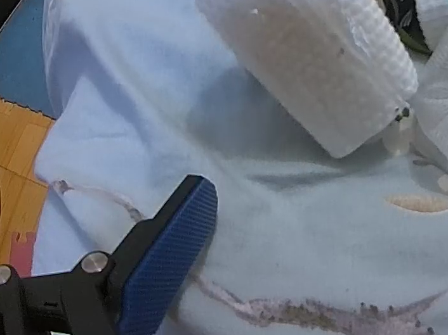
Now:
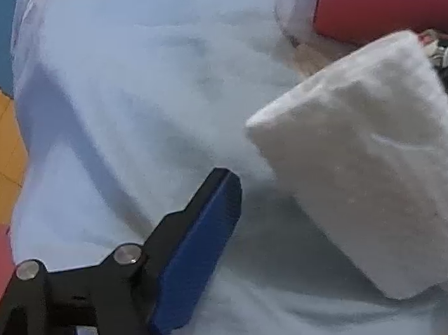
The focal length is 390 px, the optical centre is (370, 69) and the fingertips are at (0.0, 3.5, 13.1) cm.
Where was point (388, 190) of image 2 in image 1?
[296, 29]
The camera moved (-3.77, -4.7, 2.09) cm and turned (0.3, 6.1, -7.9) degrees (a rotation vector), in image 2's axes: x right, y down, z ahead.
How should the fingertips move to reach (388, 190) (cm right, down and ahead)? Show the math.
In image 1: (296, 29)
Lens distortion: small
Without the rotation = (296, 29) rotated by (-0.3, -6.1, 7.9) degrees = (258, 17)
Parallax in y = 17 − 190 = -173 px
Pixels from centre = 17 − 69 = -52 px
Depth = (focal length × move down − pixels from centre × move ahead) / parallax = (390 × (-4.7) − (-52) × 2.09) / (-173) = (-1833 − (-108.68)) / (-173) = -1724.32 / (-173) = 10.0 cm
Right of the camera = (x − centre x) × depth / focal length = (388 − 370) × 10.0 / 390 = 0.5 cm
Down from the camera = (y − centre y) × depth / focal length = (190 − 69) × 10.0 / 390 = 3.1 cm
Offset = (right, down, depth) − fingertips = (0.5, 3.1, 10.0) − (0.0, 3.5, 13.1) = (0.5, -0.4, -3.1) cm
Between the fingers? maybe
